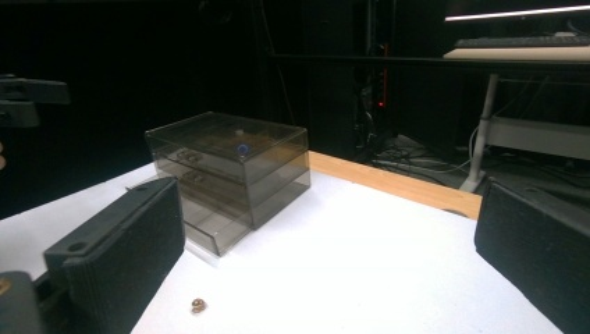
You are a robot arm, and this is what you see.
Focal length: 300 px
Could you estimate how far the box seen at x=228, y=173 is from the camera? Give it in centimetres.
The box seen at x=228, y=173 sits about 39.1 cm away.

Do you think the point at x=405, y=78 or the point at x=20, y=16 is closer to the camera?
The point at x=20, y=16 is in front.

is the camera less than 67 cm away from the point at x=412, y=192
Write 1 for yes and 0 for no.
1

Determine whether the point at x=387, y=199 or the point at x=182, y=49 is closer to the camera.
The point at x=387, y=199 is nearer.

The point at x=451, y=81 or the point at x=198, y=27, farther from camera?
The point at x=451, y=81, I'd say.

